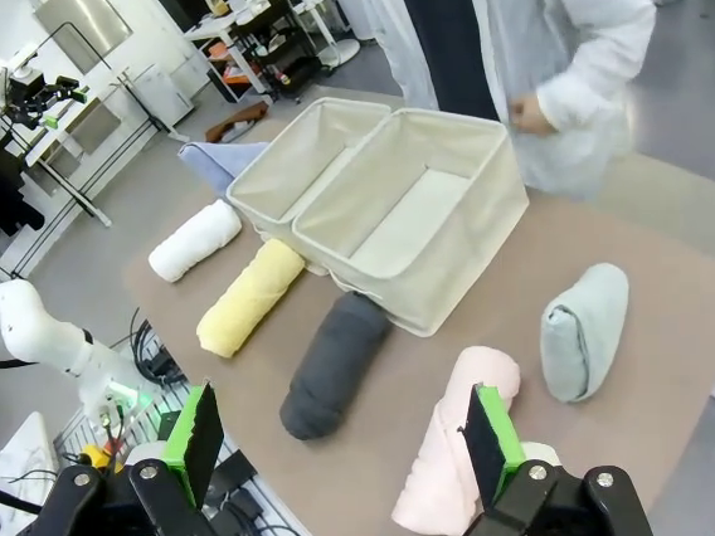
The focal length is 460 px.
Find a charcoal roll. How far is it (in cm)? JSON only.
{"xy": [332, 365], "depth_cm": 57.9}
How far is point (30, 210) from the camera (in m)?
3.588
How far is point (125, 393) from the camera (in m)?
0.986
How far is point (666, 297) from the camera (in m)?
0.460
